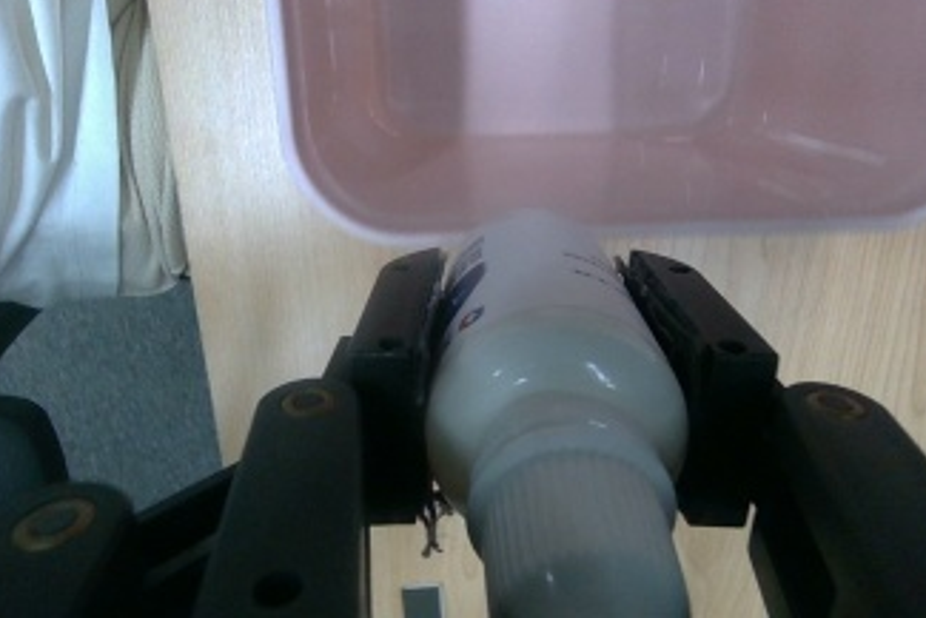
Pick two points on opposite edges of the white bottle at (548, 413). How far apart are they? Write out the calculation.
Actual size ≈ 3.0 cm
Endpoints: (428, 415), (681, 412)
Size in the image = sqrt((681 - 428)^2 + (415 - 412)^2) = 253 px
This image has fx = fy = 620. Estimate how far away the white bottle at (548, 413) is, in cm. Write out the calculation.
Depth = focal length * actual size / size in the image = 620 * 3.0 / 253 = 7.4 cm
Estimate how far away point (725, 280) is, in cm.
28.1
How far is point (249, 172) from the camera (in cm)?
25.5
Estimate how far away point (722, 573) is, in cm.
34.6
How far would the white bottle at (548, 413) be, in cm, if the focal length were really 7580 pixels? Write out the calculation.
Depth = focal length * actual size / size in the image = 7580 * 3.0 / 253 = 89.9 cm
